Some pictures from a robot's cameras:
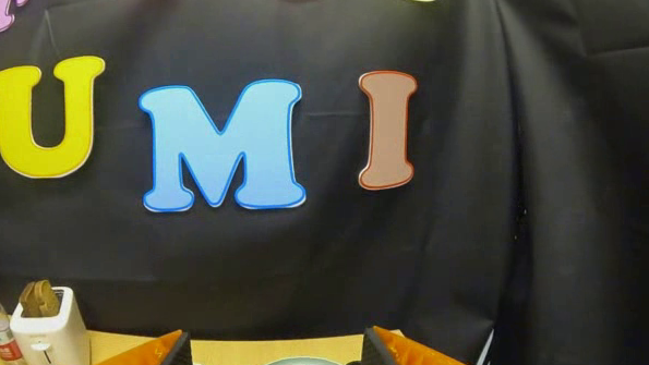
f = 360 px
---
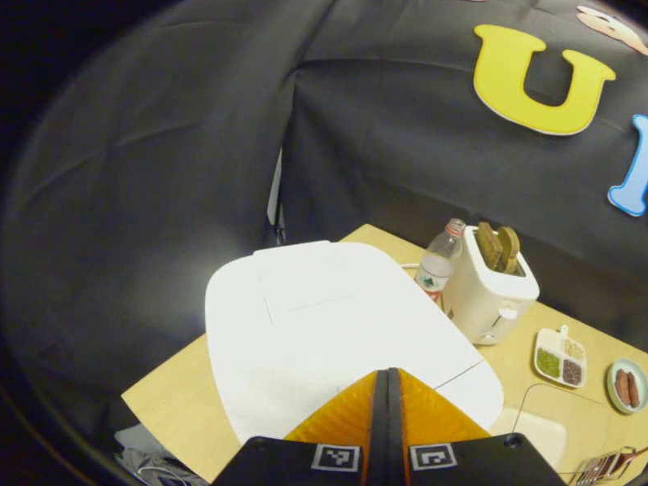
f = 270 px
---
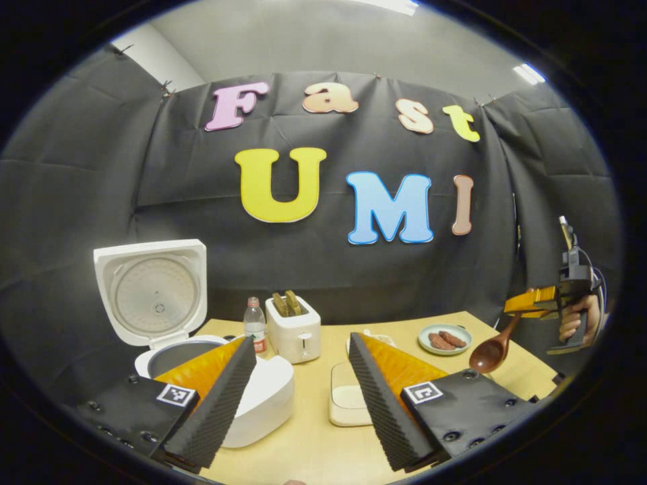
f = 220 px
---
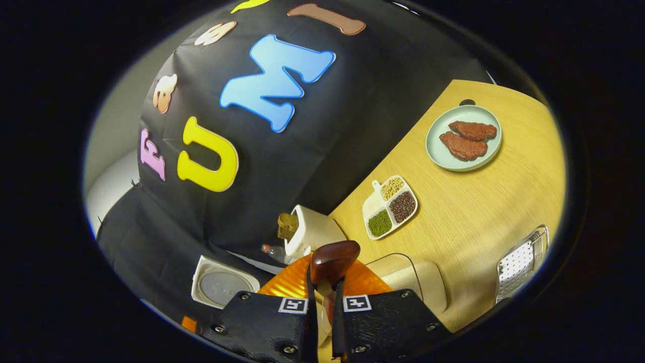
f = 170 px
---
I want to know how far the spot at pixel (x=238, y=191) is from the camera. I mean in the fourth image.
62.6 cm

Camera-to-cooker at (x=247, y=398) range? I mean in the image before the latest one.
22.5 cm

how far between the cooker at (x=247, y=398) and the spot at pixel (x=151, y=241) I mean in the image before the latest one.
87.1 cm

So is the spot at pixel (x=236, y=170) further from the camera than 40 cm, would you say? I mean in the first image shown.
yes

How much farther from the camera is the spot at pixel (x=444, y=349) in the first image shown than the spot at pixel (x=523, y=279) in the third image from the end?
43.7 cm

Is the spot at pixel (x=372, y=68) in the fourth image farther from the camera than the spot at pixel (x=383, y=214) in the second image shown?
no

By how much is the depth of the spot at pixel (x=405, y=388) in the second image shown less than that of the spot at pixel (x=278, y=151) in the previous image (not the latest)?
66.4 cm

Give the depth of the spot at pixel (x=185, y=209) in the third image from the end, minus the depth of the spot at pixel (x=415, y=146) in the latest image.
28.4 cm

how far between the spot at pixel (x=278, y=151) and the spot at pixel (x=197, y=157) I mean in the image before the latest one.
35.3 cm

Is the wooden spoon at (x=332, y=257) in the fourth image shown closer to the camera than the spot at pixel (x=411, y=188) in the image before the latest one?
yes

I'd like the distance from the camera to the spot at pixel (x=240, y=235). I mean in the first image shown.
72.5 cm

